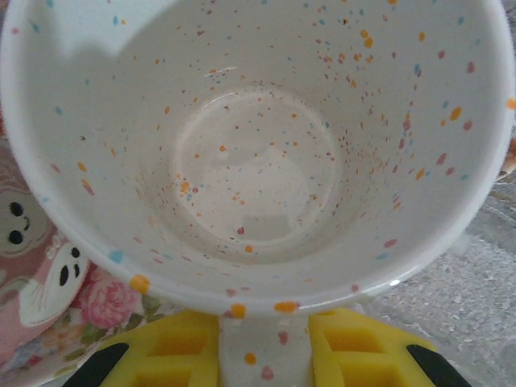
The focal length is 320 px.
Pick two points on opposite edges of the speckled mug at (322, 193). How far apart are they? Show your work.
Actual span ≈ 6.9 cm
Endpoints: (35, 193), (486, 193)
Span in the image = 486 − 35 = 451 px
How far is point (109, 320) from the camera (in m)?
0.138
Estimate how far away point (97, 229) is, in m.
0.049
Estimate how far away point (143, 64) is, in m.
0.094
